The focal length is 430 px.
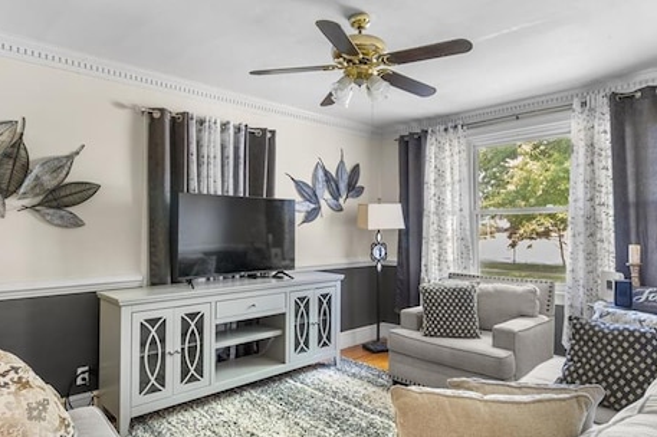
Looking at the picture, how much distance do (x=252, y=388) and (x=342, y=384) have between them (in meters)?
0.73

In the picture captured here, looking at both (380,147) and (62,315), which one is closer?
(62,315)

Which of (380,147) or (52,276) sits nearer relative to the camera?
(52,276)

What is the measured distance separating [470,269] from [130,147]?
3366 millimetres

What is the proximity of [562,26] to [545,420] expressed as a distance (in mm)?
2416

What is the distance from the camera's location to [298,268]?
434 centimetres

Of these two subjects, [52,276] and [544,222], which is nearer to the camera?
[52,276]

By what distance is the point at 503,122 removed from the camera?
4.23 metres

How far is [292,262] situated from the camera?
3.89m

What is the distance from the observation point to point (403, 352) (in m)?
3.36

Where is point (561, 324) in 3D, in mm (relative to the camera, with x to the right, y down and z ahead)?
(2020, 925, 3787)

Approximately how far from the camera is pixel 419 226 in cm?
469

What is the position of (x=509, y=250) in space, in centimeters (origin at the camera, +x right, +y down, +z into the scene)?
(177, 32, 429)

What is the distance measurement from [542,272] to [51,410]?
13.0 ft

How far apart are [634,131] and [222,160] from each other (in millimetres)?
3238

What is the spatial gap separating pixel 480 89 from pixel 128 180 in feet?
9.67

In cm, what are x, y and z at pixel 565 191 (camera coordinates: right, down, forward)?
(210, -23, 392)

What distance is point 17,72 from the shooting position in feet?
8.85

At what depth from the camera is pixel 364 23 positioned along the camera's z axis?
2.41m

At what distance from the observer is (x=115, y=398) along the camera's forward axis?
8.75ft

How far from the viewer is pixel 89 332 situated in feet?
9.60

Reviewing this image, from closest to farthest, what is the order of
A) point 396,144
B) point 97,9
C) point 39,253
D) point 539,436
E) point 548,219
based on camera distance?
point 539,436, point 97,9, point 39,253, point 548,219, point 396,144

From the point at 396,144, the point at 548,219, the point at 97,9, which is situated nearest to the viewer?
the point at 97,9
